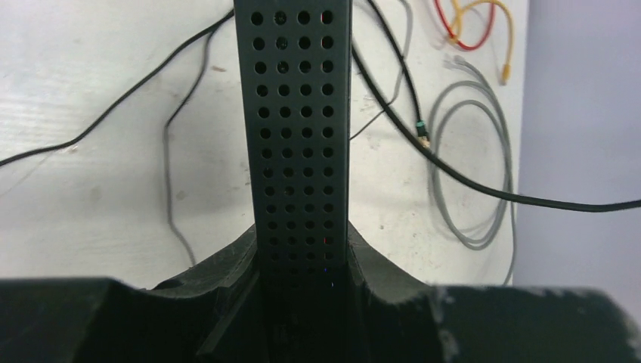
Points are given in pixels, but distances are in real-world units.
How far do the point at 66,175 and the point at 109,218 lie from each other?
3.8cm

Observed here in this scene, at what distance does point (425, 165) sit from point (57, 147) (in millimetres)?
428

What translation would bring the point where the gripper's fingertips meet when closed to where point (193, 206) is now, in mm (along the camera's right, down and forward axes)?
(-98, 1, 119)

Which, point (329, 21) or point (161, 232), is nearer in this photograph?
point (329, 21)

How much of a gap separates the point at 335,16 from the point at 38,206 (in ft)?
0.763

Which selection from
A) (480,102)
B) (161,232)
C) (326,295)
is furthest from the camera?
(480,102)

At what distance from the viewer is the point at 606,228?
659 mm

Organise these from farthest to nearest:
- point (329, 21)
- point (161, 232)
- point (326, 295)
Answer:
point (161, 232)
point (326, 295)
point (329, 21)

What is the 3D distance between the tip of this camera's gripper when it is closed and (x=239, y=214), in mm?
161

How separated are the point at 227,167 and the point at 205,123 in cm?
4.1

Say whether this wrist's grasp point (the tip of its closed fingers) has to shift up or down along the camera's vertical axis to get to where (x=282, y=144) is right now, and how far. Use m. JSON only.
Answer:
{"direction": "up", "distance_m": 0.027}

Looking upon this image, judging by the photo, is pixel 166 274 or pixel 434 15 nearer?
pixel 166 274

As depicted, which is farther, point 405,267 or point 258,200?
point 405,267

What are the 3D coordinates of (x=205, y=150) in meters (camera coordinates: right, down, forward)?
(-0.095, -0.030, 0.273)

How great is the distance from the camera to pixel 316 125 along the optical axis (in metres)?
0.076

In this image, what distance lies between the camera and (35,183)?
0.667ft

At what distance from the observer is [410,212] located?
469mm

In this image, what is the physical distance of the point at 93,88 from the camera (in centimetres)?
22.0

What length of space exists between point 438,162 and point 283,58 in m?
0.455

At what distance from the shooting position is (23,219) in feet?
0.659

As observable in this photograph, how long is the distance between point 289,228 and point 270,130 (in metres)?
0.027

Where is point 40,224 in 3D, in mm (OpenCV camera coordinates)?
(-178, 25, 206)

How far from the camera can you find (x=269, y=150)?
3.12 inches

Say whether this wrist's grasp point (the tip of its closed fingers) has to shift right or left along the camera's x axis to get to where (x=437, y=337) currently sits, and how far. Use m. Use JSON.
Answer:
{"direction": "right", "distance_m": 0.016}

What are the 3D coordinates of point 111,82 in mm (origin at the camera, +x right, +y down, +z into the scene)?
(-145, -72, 226)

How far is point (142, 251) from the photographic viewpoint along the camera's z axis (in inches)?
9.66

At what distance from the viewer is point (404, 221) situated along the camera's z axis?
45.9 centimetres
